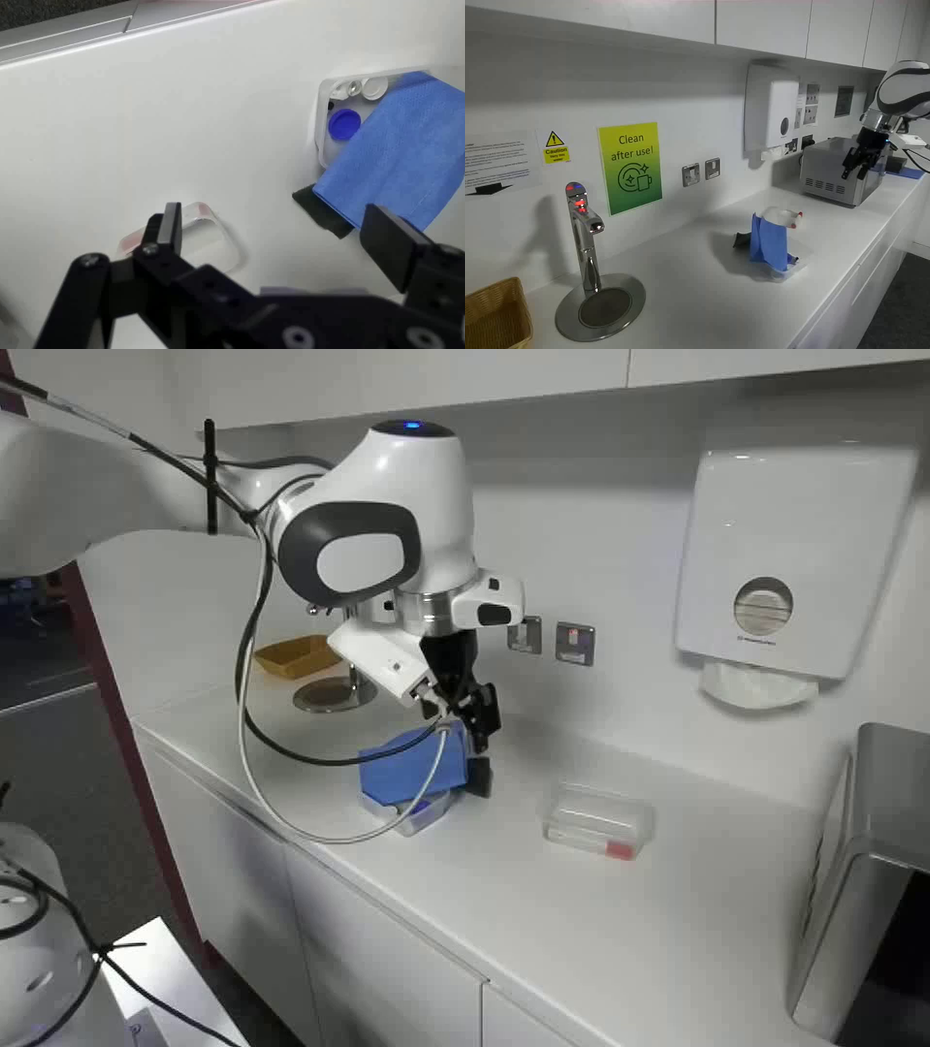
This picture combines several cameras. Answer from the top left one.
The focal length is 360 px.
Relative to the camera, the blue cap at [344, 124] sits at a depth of 433 mm.
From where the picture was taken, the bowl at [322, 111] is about 420 mm away.
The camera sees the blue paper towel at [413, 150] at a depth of 406 mm.
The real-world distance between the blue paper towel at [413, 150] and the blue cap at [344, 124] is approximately 80 mm.
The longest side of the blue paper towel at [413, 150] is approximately 192 mm.
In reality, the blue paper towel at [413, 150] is 132 mm wide.
